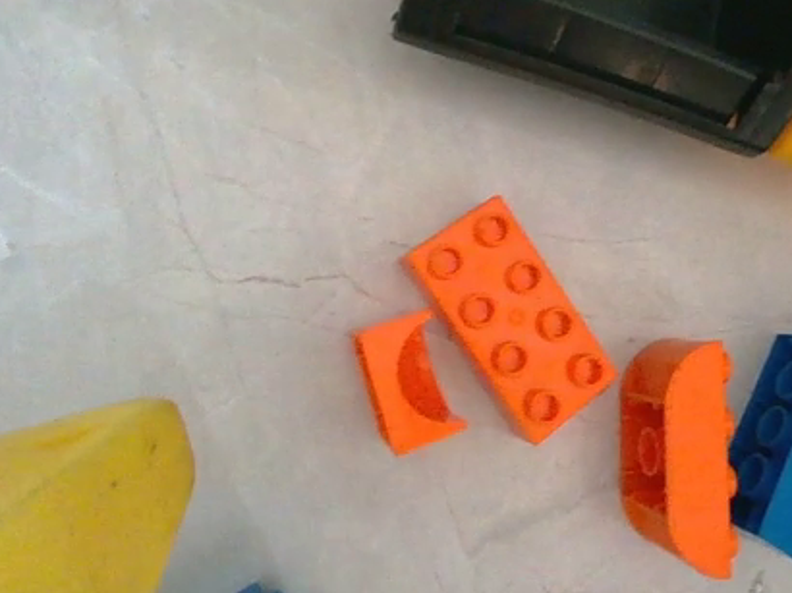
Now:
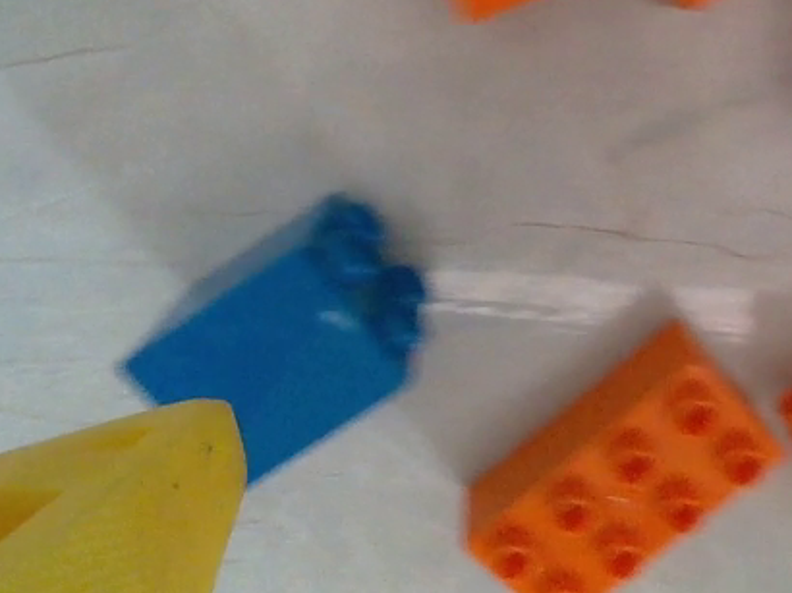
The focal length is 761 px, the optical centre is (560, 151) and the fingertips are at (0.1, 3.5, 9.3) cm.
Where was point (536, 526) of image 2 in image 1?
out of view
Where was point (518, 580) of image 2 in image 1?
out of view
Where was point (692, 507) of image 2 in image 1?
out of view
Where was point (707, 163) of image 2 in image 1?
[539, 555]
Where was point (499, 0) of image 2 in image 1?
[415, 442]
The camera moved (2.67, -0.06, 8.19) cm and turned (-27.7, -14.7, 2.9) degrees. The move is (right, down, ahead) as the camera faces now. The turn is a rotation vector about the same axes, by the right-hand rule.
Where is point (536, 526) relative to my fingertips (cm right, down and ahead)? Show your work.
Same point in image 1: out of view, so can't triangulate
Depth ≈ 15.6 cm
Right of the camera = (x - centre x) * depth / focal length = (536 - 560) * 15.6 / 761 = -0.5 cm
Down from the camera = (y - centre y) * depth / focal length = (526 - 151) * 15.6 / 761 = 7.7 cm
Offset = (right, down, depth) - fingertips = (-0.5, 7.7, 15.6) - (0.1, 3.5, 9.3) = (-0.6, 4.2, 6.3) cm
Between the fingers? no
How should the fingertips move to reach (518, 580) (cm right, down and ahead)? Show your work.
Same point in image 1: out of view, so can't triangulate
Depth ≈ 15.6 cm
Right of the camera = (x - centre x) * depth / focal length = (518 - 560) * 15.6 / 761 = -0.9 cm
Down from the camera = (y - centre y) * depth / focal length = (580 - 151) * 15.6 / 761 = 8.8 cm
Offset = (right, down, depth) - fingertips = (-0.9, 8.8, 15.6) - (0.1, 3.5, 9.3) = (-1.0, 5.3, 6.3) cm
Between the fingers? no
